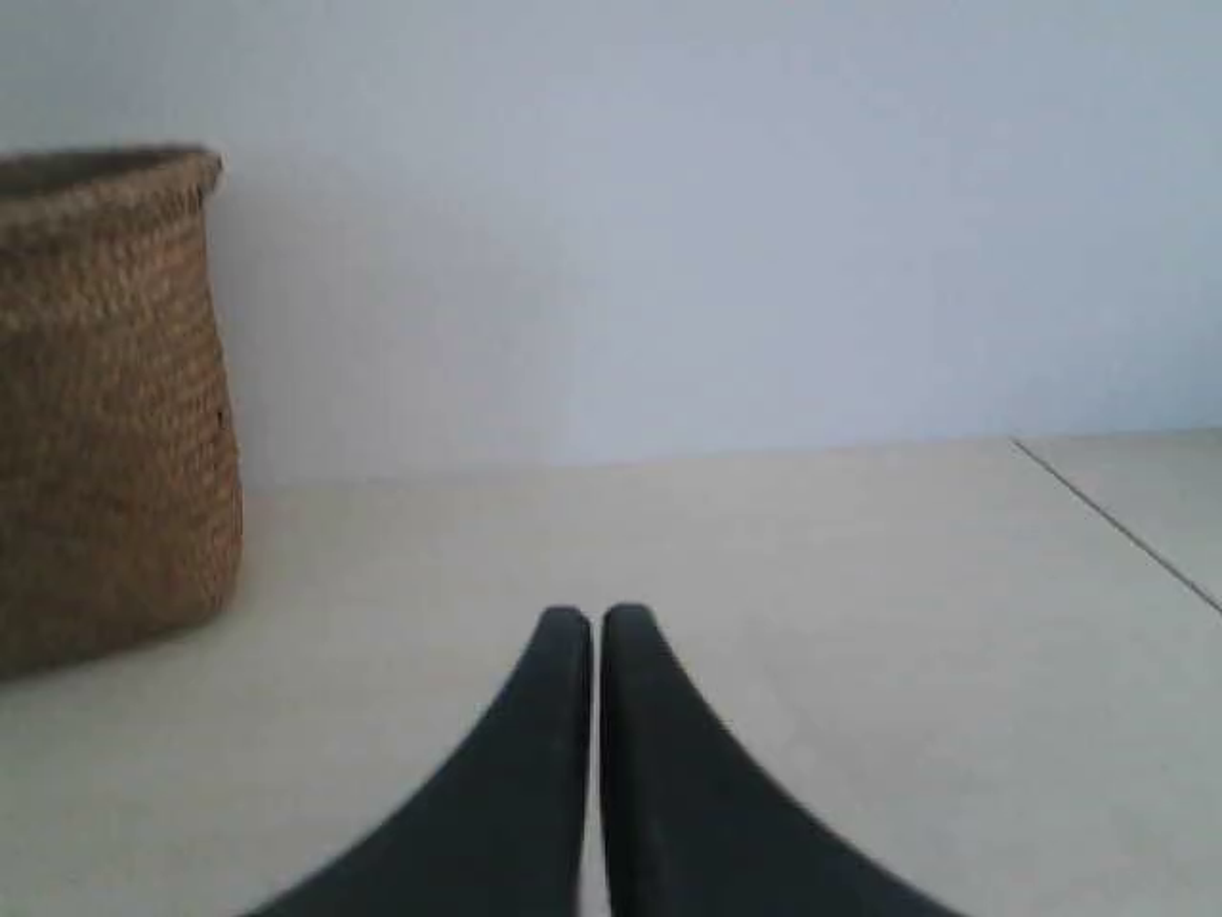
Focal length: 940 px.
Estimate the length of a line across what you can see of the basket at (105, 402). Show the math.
Physical size: about 28.3 cm
Opposite edges: (121, 149), (121, 650)
Size in the image = 650 - 149 = 501 px
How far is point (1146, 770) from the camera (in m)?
0.399
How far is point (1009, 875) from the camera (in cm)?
35.4
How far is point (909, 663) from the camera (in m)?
0.470
